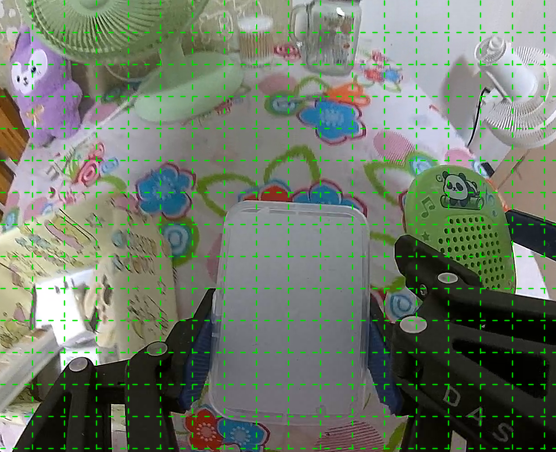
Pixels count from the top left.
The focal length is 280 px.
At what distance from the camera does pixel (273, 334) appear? 0.093 metres
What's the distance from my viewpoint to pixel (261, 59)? 0.392 metres
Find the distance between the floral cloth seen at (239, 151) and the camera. 0.309 metres
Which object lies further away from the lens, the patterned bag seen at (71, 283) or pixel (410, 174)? pixel (410, 174)
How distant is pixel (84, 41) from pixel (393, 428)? 0.453 metres
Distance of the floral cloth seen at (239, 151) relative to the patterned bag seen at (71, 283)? 0.237 metres
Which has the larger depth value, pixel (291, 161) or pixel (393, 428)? pixel (291, 161)
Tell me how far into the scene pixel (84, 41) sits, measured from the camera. 0.183 metres
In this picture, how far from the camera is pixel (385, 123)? 0.326 metres
